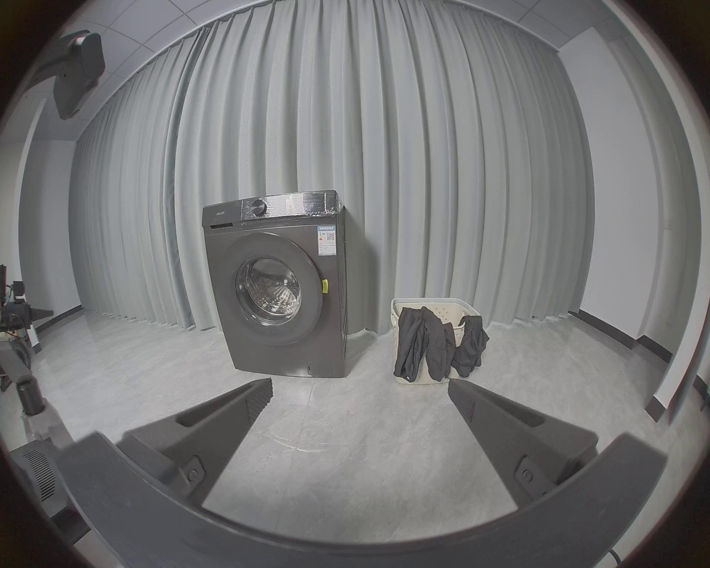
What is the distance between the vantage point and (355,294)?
1.220 metres

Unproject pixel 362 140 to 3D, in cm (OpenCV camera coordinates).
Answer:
(4.3, -87.6, 100.9)

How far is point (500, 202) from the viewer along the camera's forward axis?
101.5 cm

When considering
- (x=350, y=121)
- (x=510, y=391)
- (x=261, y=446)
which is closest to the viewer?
(x=261, y=446)

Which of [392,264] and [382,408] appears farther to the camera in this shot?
[392,264]

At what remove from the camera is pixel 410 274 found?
118.9 cm

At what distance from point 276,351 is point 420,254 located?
94.9cm

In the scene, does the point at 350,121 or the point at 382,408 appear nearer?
the point at 382,408

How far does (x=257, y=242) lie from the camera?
26.54 inches

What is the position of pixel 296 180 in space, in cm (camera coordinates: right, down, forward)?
(-37.7, -66.8, 112.4)

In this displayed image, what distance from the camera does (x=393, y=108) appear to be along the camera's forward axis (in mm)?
922

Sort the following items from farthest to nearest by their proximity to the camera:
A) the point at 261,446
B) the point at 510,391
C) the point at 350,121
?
the point at 350,121, the point at 510,391, the point at 261,446

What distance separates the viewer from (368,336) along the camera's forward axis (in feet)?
4.226

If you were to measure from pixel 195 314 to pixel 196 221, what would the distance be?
71.2cm

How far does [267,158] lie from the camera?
1.048m

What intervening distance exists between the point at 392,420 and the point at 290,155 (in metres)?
1.503

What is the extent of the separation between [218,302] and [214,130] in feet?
3.928

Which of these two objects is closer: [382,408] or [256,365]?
[382,408]

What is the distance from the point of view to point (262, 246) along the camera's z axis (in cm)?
67.9

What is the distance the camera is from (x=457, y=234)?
115.4cm

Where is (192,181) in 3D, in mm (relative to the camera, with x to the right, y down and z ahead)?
(-1186, -749, 1035)

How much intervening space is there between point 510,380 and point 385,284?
0.898 metres

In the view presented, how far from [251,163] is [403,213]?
1.007 metres
